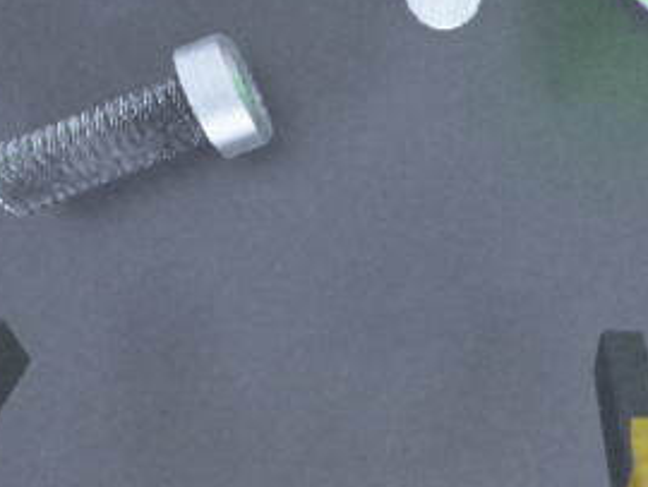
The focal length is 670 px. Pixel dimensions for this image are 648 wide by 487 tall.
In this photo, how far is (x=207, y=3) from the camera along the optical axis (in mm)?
164

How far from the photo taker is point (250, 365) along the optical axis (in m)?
0.16

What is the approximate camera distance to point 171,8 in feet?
0.54

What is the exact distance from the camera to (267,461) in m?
0.16

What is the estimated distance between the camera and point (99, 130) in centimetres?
14.5

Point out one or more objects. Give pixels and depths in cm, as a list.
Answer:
- bolt (133,130): 14.5 cm

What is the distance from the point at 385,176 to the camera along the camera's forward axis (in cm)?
15.7

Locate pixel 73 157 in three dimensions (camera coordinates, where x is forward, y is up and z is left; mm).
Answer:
(146, 18, 49)

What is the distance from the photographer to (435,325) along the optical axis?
15.4 cm

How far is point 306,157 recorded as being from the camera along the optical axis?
0.523ft
